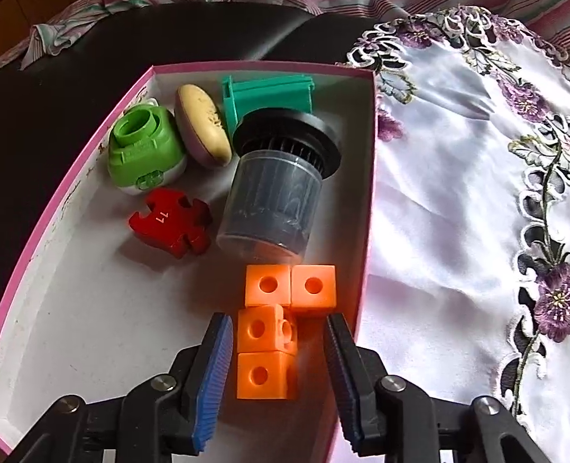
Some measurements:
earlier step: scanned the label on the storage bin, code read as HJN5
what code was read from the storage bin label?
HJN5
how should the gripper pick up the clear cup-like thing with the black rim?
close gently around its clear body so it doesn't crack or slip.
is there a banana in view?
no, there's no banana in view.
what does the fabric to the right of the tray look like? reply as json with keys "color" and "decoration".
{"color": "white", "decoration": "purple flowers and dark embroidered trim"}
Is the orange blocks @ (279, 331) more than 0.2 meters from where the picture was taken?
No
